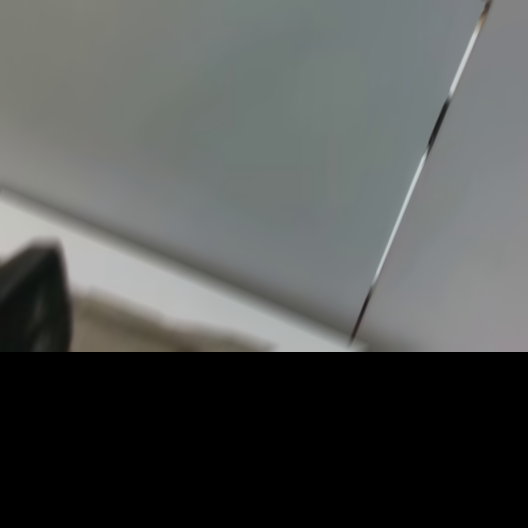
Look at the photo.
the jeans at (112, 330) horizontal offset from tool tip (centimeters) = 13.0 left
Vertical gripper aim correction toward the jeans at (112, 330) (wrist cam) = down
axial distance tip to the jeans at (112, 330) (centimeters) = 27.2
